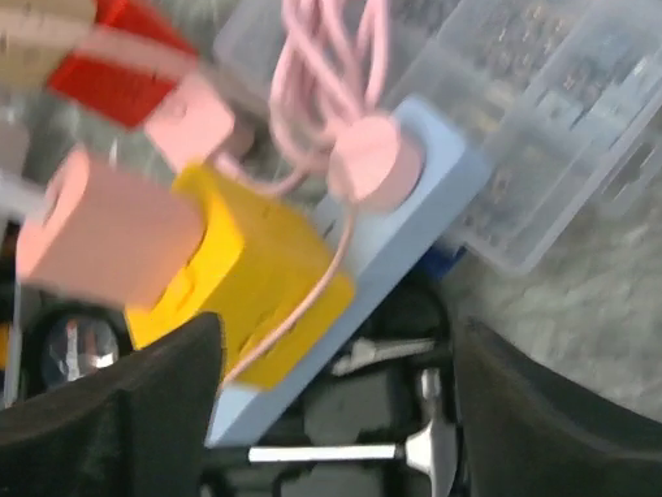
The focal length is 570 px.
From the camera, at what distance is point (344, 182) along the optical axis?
0.220 metres

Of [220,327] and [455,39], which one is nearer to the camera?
[220,327]

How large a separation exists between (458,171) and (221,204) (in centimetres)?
8.9

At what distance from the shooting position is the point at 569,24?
28.9 cm

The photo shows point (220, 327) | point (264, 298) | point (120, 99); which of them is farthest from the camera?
point (120, 99)

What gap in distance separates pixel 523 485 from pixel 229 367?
0.143 meters

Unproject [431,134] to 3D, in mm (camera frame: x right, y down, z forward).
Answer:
(39, -45, 220)

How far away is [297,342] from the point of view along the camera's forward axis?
0.219 meters

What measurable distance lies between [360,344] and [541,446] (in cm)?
20.8

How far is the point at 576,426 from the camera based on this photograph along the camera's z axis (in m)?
0.073

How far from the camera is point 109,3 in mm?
273

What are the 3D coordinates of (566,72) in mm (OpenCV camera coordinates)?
(122, -91, 286)

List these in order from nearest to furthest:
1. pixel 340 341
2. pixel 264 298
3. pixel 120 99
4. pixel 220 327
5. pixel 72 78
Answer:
pixel 220 327 → pixel 264 298 → pixel 340 341 → pixel 72 78 → pixel 120 99

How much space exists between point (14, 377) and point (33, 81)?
168mm

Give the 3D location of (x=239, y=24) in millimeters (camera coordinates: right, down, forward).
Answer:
(-56, -139, 354)

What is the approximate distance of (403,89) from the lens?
0.313 metres

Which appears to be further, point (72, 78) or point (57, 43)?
point (72, 78)

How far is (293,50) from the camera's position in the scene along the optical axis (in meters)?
0.249

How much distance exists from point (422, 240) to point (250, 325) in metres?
0.077

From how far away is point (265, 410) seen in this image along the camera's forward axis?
9.82 inches

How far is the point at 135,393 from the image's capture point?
0.093 meters

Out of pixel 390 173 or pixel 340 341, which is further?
pixel 340 341

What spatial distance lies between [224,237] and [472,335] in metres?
0.095
